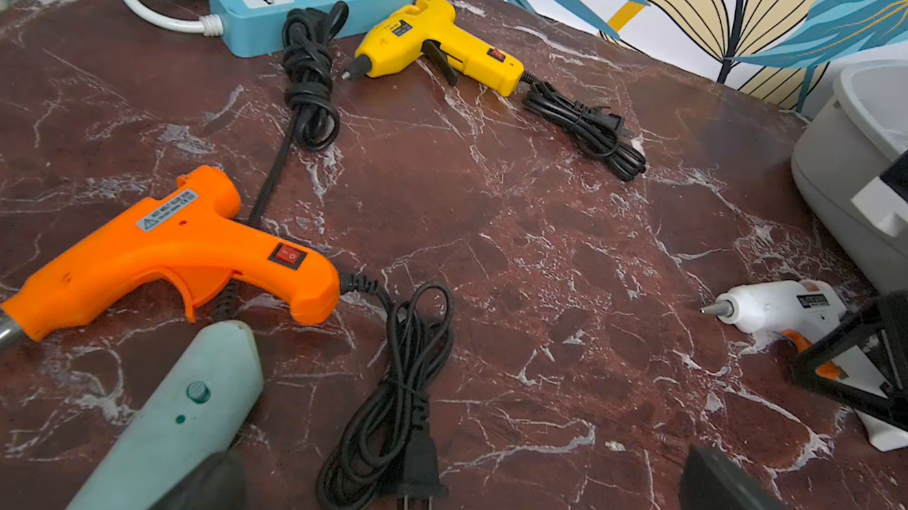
Question: how much to nudge the hand left or right for the yellow glue gun seen at (420, 31)
Answer: 34 mm left

Question: how much to nudge the hand left or right for the grey label seen at (182, 199)
Answer: 140 mm left

Question: how much to nudge the hand left or right for the orange glue gun seen at (177, 239)
Answer: 133 mm left

